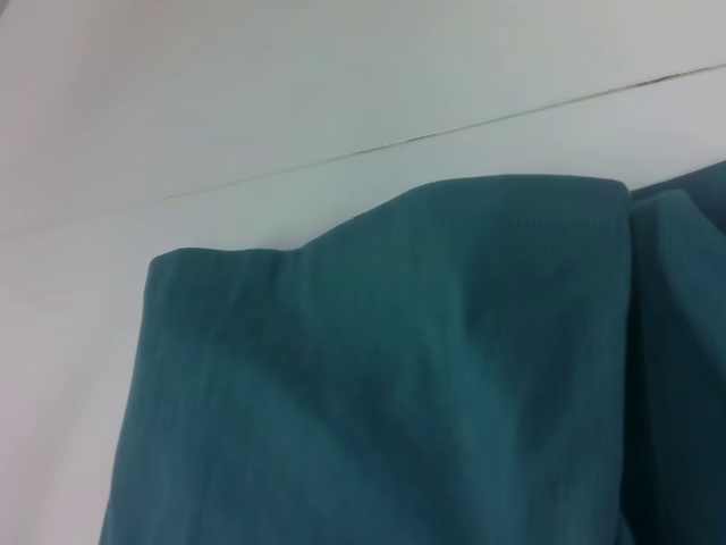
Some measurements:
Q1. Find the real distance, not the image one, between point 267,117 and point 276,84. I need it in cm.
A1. Estimated: 3 cm.

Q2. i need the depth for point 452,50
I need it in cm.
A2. The camera is 36 cm from point 452,50.

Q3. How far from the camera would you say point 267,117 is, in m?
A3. Roughly 0.42 m.

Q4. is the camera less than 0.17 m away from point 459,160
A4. no

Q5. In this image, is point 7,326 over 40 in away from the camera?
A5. no

